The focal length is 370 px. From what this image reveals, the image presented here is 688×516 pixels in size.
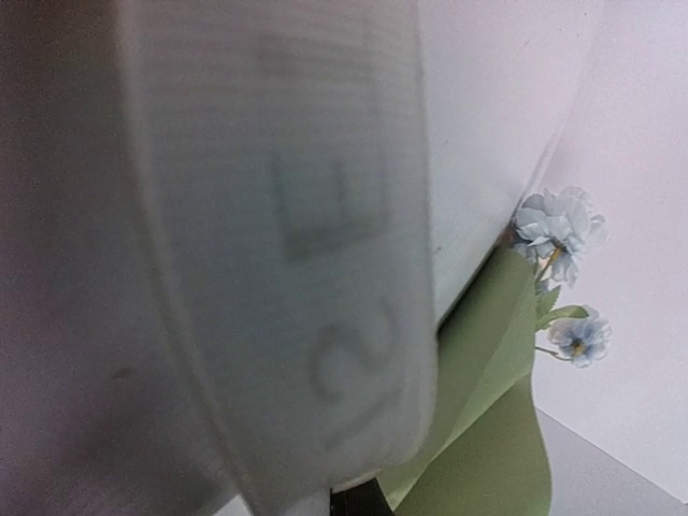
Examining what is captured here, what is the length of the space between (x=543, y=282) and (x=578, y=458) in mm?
811

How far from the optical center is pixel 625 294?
47.3 centimetres

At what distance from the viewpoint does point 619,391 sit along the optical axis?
57.4cm

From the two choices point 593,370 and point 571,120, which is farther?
point 593,370

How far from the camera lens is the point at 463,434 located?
7.80 inches

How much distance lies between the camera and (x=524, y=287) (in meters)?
0.229

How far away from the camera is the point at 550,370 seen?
702 millimetres

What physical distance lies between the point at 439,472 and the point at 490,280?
0.129m

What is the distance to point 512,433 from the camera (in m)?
0.207

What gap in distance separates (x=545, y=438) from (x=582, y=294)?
18.09 inches

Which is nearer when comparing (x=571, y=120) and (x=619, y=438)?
(x=571, y=120)

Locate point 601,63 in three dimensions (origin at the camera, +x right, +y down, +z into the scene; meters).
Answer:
(0.324, -0.228, 0.322)

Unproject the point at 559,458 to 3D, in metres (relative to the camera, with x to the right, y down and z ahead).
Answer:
(0.567, 0.522, 0.701)

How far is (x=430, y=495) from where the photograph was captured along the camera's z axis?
177mm

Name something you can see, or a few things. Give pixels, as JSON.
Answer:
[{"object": "blurred ribbon", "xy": [280, 269]}]

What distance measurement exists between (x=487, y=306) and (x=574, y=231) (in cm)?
9.1

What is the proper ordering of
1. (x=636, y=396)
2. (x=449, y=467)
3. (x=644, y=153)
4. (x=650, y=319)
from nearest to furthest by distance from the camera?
(x=449, y=467) → (x=644, y=153) → (x=650, y=319) → (x=636, y=396)

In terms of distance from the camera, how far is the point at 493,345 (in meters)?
0.211
